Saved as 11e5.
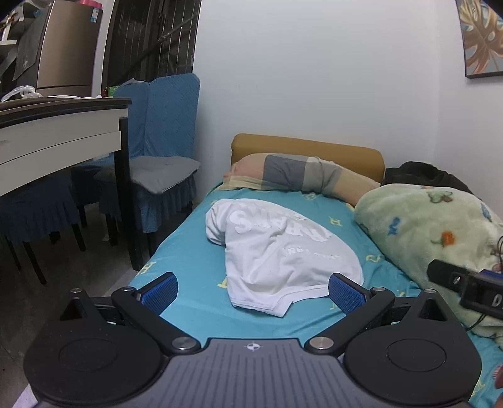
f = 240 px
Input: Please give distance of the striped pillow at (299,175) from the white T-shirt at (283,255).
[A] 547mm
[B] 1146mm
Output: A
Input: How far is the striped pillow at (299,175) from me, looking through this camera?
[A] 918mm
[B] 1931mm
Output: A
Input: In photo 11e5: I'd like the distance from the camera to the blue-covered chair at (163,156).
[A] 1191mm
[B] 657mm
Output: A
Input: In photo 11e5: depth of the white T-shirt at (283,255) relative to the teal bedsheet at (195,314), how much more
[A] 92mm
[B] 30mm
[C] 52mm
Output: A
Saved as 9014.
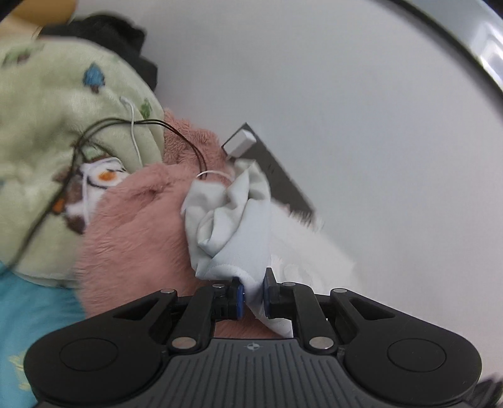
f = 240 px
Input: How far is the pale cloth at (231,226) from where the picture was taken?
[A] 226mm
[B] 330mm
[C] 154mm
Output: C
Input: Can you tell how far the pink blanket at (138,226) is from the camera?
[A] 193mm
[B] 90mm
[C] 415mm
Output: A
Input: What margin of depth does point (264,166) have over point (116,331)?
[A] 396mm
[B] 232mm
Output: A
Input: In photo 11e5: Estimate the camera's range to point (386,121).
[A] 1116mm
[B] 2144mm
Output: A
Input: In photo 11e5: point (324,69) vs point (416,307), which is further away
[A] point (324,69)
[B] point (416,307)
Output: A
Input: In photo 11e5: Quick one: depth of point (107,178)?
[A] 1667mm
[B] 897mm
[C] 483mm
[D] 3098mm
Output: B
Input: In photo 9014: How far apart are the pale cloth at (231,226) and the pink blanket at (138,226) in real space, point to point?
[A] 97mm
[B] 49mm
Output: A
